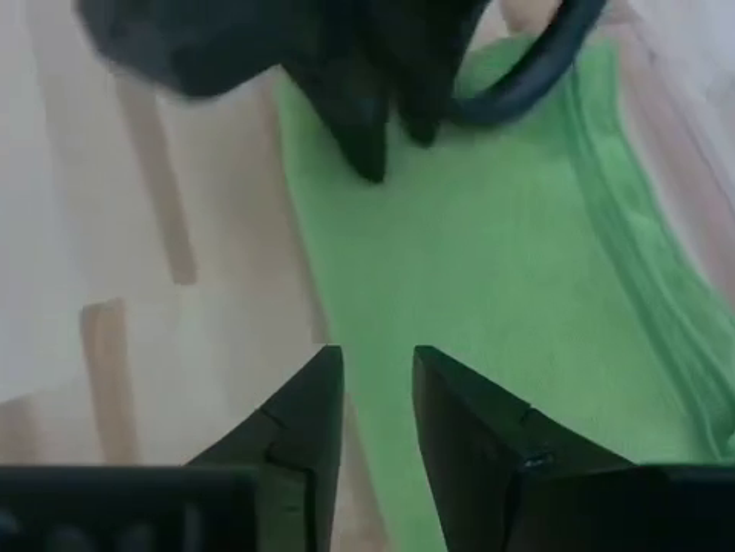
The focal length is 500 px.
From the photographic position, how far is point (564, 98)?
9.86 inches

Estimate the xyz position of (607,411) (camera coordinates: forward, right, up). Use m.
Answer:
(0.204, 0.095, -0.054)

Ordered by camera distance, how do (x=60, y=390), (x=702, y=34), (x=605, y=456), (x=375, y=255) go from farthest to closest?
1. (x=702, y=34)
2. (x=375, y=255)
3. (x=60, y=390)
4. (x=605, y=456)

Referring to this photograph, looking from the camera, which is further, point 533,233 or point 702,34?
point 702,34

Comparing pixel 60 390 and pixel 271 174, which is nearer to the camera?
pixel 60 390

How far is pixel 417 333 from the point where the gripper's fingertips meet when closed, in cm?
8.8

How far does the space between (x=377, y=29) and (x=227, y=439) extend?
0.408ft

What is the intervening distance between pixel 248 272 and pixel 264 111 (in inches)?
2.87

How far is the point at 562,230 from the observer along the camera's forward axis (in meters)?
0.227

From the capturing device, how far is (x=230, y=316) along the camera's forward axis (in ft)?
0.593

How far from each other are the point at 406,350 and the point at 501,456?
0.414 ft

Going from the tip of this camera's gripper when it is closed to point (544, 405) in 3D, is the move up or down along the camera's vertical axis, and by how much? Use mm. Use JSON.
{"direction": "down", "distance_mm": 31}

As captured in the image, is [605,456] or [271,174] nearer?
[605,456]

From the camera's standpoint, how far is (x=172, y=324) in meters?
0.175

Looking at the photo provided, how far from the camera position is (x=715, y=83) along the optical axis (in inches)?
11.09

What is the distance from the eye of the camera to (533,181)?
231 millimetres

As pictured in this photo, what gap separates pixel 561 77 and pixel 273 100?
0.435 ft

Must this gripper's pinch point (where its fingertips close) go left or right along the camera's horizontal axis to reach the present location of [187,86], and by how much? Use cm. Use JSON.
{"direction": "left", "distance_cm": 4.1}

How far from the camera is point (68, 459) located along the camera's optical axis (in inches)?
6.06

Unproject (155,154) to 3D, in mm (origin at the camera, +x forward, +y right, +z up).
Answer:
(194, -85, 49)

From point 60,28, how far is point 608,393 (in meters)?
0.274

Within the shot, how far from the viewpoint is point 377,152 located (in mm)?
196

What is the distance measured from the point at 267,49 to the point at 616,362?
0.183 meters

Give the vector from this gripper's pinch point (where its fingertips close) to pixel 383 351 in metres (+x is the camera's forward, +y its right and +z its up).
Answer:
(0.080, 0.004, -0.010)

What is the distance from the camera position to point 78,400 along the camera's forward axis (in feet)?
0.524

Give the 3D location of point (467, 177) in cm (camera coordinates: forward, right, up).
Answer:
(22.4, 4.4, 4.4)

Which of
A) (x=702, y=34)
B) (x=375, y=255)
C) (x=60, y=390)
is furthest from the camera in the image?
(x=702, y=34)
